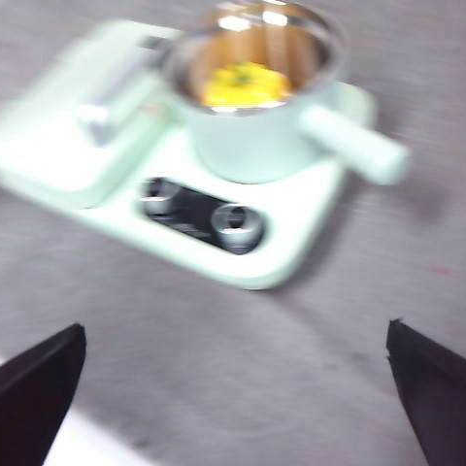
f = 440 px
I need the offset from my fingertips to the open steamer located at (256, 108) along my own left/right, up/down and forward/back axes. Report lengths in inches. A rough figure will do. Number only. Count right and down and forward as positive. (+1, -2, +10)
Which way and how far, horizontally and vertically, to line the fingers up with the yellow pumpkin located at (246, 84)? Report lengths in inches. A rough figure will do. Number only. Use signs: + is right and down. (+0, -2)
how far ahead of the gripper tips is the yellow pumpkin located at (246, 84) along its axis
Report lengths in inches. A rough figure will do. Number only. 13
